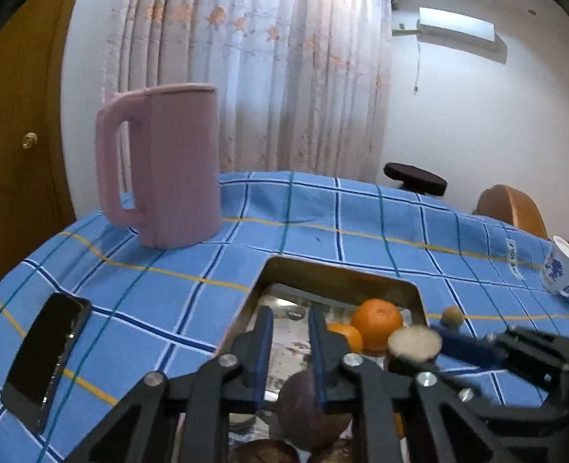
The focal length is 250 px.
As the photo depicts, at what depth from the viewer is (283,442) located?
10.5 cm

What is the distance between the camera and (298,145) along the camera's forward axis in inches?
53.09

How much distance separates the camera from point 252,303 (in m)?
0.20

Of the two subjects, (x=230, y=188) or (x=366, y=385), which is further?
(x=230, y=188)

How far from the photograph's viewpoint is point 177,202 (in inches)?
11.32

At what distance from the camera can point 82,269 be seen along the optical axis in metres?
0.23

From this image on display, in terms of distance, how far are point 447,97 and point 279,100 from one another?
6.091 feet

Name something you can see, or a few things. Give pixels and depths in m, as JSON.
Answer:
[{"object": "shallow metal tin", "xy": [338, 270], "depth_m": 0.221}]

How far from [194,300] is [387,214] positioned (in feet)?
1.05

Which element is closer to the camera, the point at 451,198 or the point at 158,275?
the point at 158,275

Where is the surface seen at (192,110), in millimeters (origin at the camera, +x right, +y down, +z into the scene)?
(-110, -146, 252)

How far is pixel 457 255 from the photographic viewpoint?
0.34m

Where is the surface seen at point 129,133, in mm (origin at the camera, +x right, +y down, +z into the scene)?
(-192, -126, 240)

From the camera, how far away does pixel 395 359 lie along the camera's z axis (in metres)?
0.10

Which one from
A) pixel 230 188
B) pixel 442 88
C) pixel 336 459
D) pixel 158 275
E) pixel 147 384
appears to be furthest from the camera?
pixel 442 88

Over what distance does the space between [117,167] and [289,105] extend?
123.4cm

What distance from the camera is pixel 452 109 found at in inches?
69.84

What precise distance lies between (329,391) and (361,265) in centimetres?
25.6
